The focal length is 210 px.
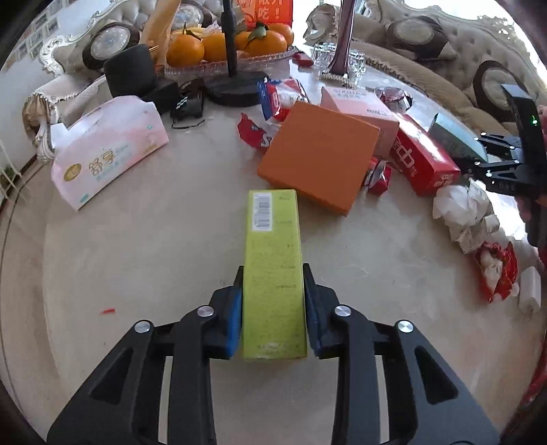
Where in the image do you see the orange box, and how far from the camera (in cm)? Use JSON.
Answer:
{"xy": [318, 157], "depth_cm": 13.2}

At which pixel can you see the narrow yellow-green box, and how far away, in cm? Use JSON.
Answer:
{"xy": [274, 274], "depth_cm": 9.9}

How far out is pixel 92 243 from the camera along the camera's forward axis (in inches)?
5.35

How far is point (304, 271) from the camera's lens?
0.10m

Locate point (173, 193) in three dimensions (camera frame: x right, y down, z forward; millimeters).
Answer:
(-84, -25, 164)

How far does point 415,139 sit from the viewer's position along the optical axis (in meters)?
0.15

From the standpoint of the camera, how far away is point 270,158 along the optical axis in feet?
0.47

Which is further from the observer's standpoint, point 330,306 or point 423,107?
point 423,107

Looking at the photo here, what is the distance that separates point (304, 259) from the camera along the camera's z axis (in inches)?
5.19

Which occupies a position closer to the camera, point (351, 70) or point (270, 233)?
point (270, 233)

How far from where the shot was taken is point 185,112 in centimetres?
23.2

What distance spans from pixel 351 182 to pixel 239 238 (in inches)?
3.23

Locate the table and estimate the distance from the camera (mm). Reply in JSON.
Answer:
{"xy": [154, 257], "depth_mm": 132}

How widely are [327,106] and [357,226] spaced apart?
124mm

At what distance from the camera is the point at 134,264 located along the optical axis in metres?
0.13

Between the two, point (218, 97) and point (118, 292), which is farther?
point (218, 97)

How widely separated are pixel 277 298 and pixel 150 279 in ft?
0.30

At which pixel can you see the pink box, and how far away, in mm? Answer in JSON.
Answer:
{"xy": [359, 110], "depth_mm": 154}

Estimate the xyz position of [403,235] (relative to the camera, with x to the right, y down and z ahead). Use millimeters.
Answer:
(101, 10, 140)

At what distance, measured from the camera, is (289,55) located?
31.4cm

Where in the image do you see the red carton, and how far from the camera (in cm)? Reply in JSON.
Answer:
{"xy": [424, 157], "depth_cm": 14.3}

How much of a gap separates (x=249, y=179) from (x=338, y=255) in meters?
0.09
